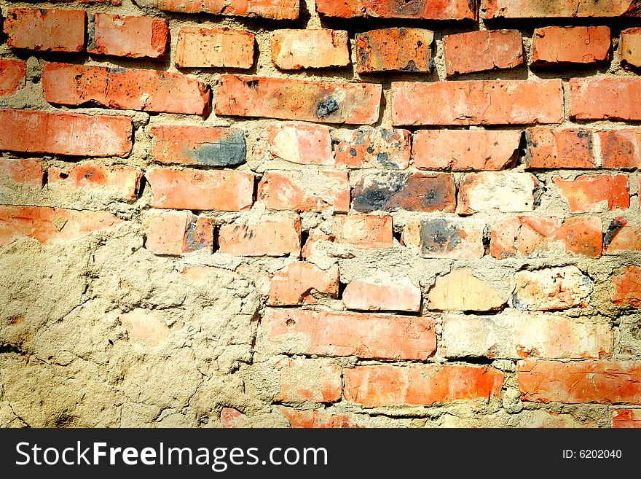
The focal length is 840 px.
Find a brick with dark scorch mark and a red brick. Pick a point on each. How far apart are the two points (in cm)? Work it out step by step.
Brick with dark scorch mark: pixel (404, 192), depth ≈ 122.4 cm
Red brick: pixel (350, 334), depth ≈ 121.2 cm
Difference across the image ≈ 22.0 cm
Depth difference = 122.4 − 121.2 = 1.2 cm
Straight-line distance = √(difference across the image² + depth difference²) = √(22.0² + 1.2²) = 22.0 cm
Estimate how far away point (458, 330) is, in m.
1.216
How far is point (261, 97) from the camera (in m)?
1.221
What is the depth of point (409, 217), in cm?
122.4
